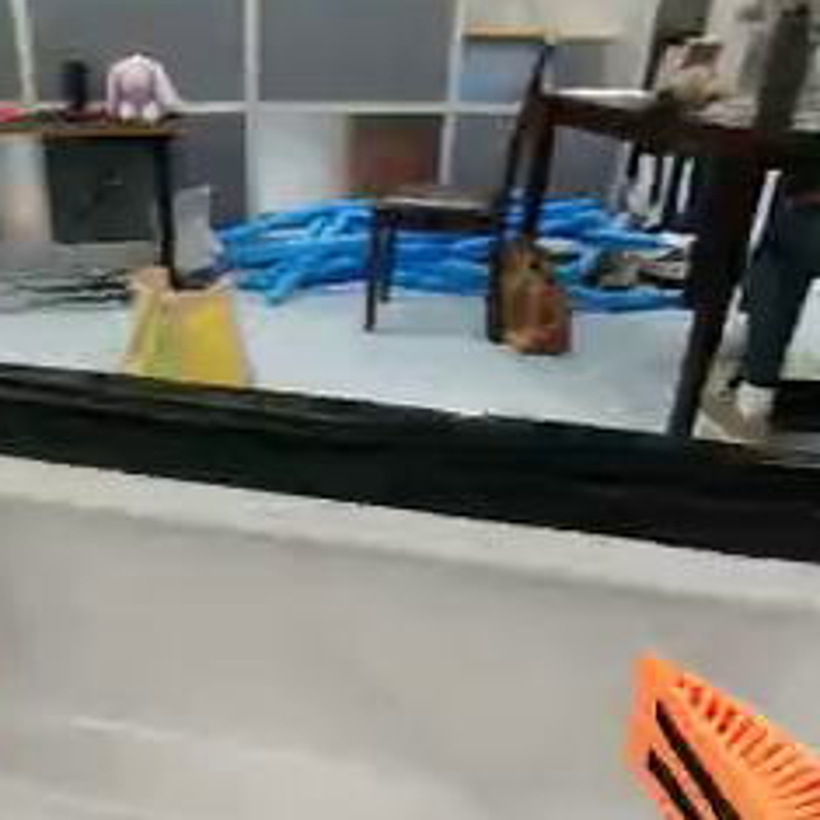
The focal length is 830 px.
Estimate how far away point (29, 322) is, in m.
3.04
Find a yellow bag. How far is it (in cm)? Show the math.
Pixel: (183, 340)
Endpoints: (134, 320), (238, 336)
Span in pixels = √((238 - 134)² + (336 - 320)²) = 105 px
Real span ≈ 30.9 cm
Depth = focal length · real span / span in pixels = 830 · 30.9 / 105 = 244.3 cm
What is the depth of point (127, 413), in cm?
29.2
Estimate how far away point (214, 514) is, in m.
0.29
